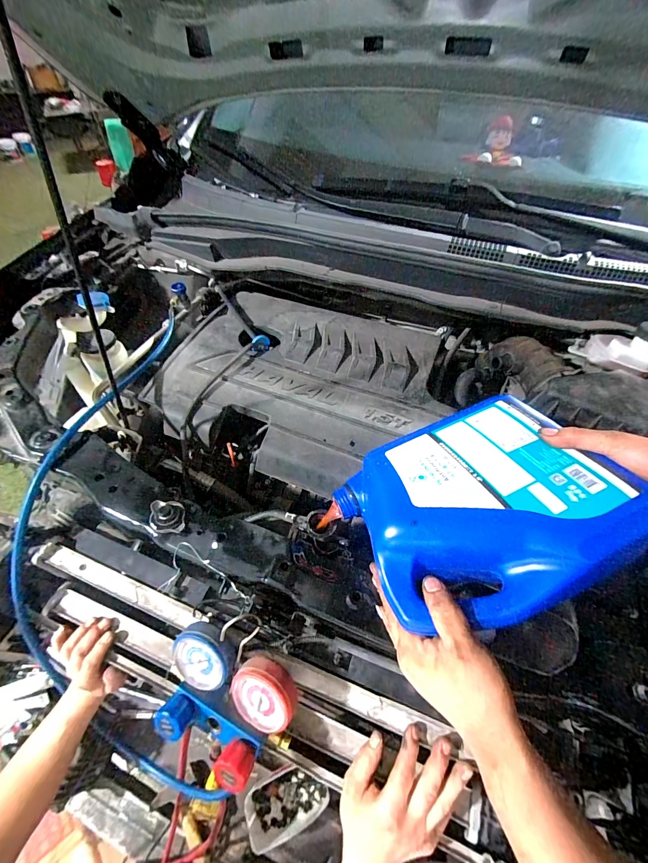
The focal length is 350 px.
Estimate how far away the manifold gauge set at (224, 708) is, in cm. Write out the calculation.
Edges: (173, 643), (288, 726)
Actual size ≈ 16.3 cm
Size in pixels = √((288 - 173)² + (726 - 643)²) = 142 px
Depth = focal length · actual size / size in pixels = 350 · 16.3 / 142 = 40.2 cm
